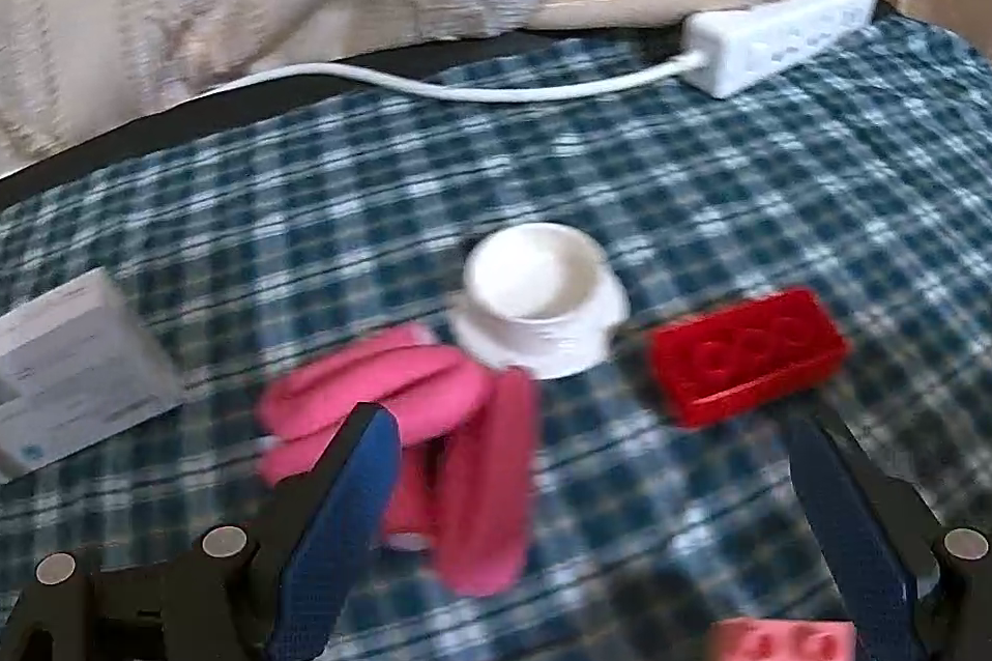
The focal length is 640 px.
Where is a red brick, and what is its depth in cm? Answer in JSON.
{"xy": [746, 358], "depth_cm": 20.8}
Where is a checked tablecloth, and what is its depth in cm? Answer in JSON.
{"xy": [849, 203], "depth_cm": 29.7}
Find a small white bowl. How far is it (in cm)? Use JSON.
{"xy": [538, 296], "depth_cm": 22.7}
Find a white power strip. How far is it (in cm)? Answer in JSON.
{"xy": [782, 32], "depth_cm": 36.2}
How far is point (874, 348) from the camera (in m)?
0.23
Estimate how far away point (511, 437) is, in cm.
17.8
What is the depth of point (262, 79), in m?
0.35
